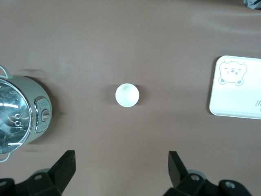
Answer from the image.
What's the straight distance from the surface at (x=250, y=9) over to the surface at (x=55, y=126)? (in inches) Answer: About 32.8 inches
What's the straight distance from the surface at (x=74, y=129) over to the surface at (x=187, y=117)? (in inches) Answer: About 17.3 inches
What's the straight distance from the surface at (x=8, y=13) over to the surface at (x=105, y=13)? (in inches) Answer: About 13.7 inches
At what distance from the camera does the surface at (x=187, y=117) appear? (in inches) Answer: About 23.8 inches
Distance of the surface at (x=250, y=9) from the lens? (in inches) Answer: About 21.8 inches
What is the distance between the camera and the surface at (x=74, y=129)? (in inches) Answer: About 24.2 inches
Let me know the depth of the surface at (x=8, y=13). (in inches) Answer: About 22.2 inches
